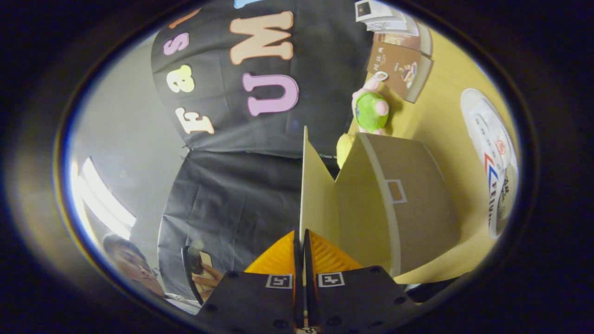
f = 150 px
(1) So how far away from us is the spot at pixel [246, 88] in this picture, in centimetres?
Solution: 69.4 centimetres.
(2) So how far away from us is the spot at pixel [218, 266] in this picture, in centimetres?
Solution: 68.9 centimetres.
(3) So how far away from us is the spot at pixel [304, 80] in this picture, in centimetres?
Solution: 64.9 centimetres.
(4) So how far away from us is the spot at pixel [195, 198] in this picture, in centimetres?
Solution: 95.2 centimetres.
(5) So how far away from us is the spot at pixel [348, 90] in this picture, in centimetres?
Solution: 67.2 centimetres.
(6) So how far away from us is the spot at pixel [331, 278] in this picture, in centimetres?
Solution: 6.0 centimetres.
